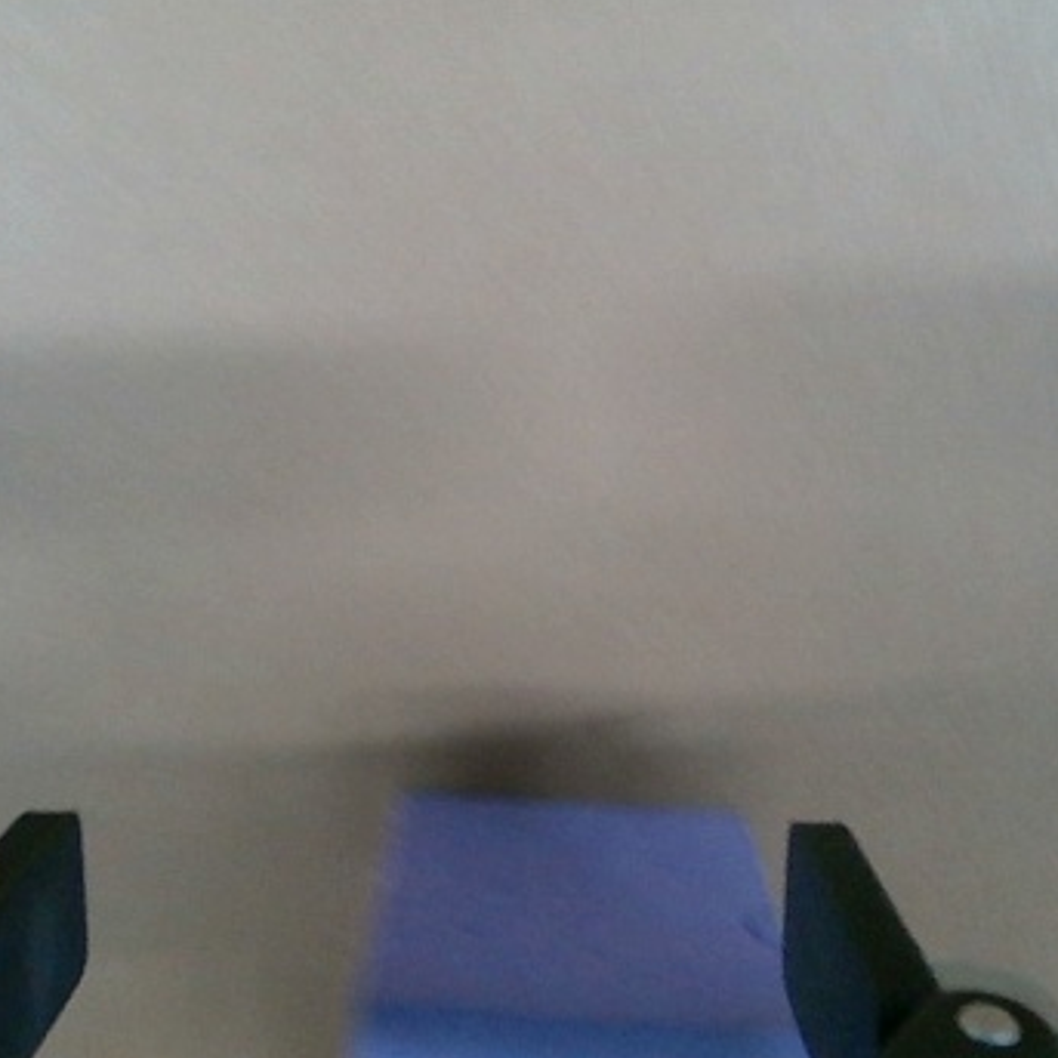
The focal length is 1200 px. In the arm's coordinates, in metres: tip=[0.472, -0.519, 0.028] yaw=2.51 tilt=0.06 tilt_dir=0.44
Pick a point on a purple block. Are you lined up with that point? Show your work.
Purple block: at (566, 960)
Going straight down, the gripper lands at: (458, 768)
Gap right in the picture ≈ 0.017 m
Gap up in the picture ≈ -0.008 m
Picture right, in the arm's axes = (cos(yaw), sin(yaw)) = (cos(2.51), sin(2.51)) = (-0.807, 0.590)
Picture up, in the arm's axes = (-sin(yaw), cos(yaw)) = (-0.590, -0.807)
Move = gap right × picture right + gap up × picture up = 0.017 × (-0.807, 0.590) + (-0.008) × (-0.590, -0.807) = (-0.009, 0.016) m
New position = tip + move = (0.472, -0.519) + (-0.009, 0.016) = (0.463, -0.503) m
Length of the move = √((-0.009)² + 0.016²) = 0.018 m
Lined up (within 0.02 m)? 0.018 < 0.02, so yes
